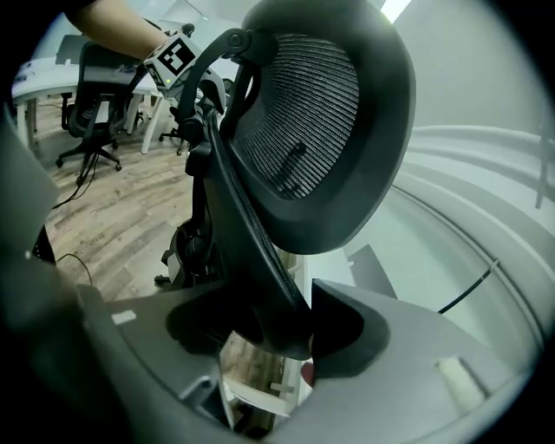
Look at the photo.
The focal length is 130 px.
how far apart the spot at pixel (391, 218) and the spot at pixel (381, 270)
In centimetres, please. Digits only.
83.7

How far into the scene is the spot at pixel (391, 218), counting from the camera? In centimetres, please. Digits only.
123.3

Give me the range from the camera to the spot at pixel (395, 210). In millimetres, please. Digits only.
1249

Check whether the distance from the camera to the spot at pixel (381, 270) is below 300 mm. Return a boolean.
False

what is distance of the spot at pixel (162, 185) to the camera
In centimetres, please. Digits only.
105.4

